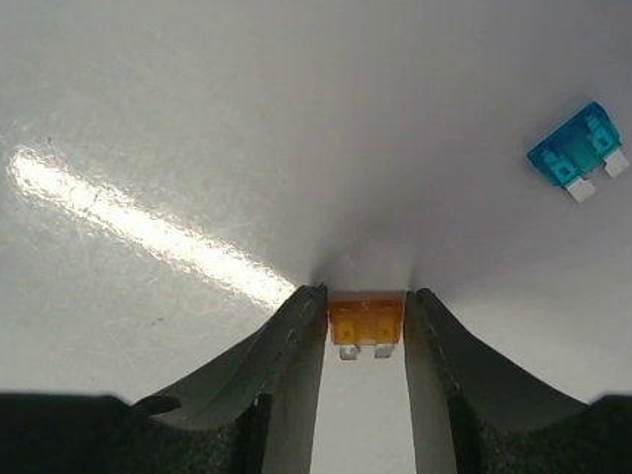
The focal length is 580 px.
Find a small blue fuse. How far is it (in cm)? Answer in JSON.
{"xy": [585, 143], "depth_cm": 12.8}
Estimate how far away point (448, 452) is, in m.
0.070
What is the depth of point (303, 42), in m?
0.120
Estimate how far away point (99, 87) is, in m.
0.123
